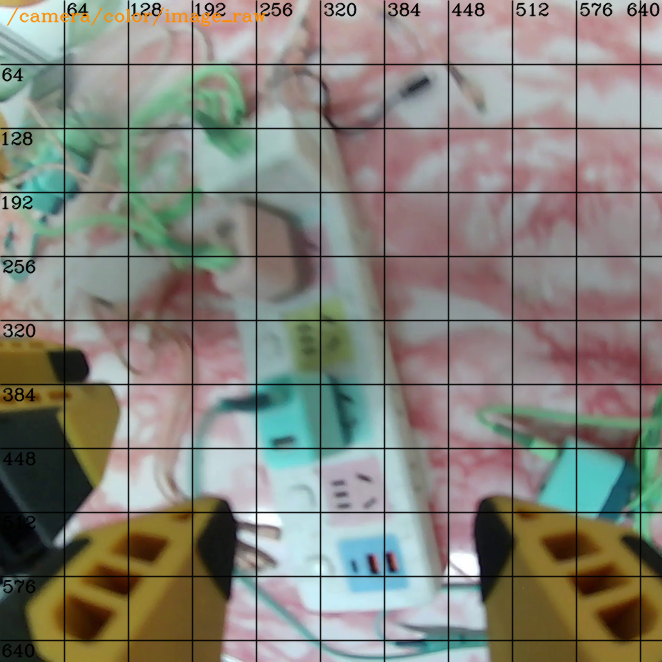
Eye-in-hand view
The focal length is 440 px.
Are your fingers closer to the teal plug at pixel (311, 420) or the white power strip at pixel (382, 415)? teal plug
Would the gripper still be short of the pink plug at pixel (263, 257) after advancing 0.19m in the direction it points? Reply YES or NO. NO
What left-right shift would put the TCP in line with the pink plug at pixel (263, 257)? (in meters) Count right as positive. -0.045
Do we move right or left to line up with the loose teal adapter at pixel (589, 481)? right
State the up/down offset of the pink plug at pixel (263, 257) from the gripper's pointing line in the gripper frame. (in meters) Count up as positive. 0.018
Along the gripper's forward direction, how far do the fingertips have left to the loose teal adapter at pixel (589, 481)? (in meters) 0.058
